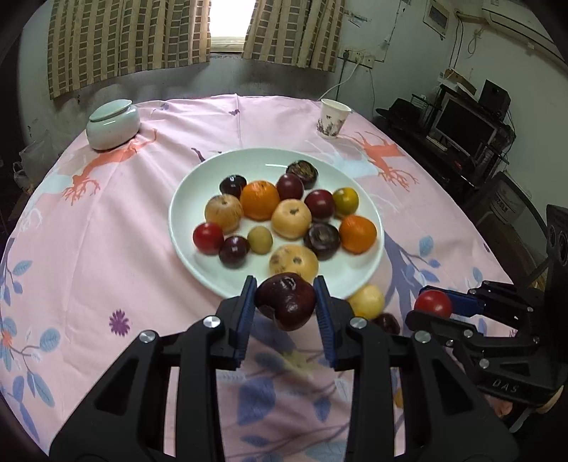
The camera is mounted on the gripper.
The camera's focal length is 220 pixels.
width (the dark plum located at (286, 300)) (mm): 31
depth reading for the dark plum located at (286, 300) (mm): 104
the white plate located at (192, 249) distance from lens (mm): 206
